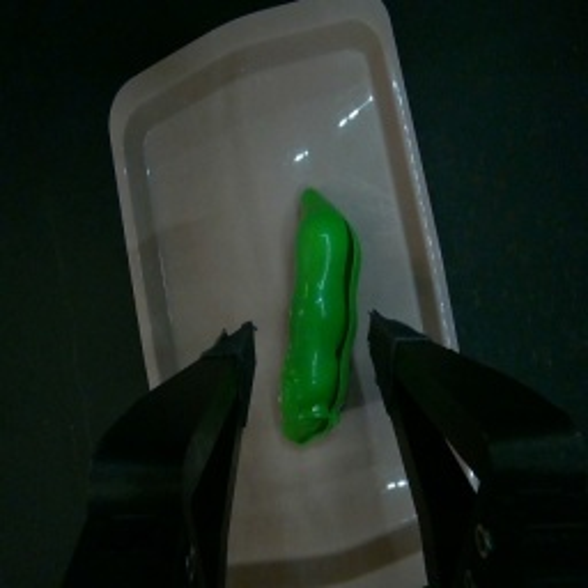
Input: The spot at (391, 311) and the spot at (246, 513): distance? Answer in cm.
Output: 9.6
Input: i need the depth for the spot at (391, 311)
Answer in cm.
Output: 16.4
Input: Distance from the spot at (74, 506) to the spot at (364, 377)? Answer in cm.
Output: 15.1
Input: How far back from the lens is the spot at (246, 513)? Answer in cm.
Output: 16.5
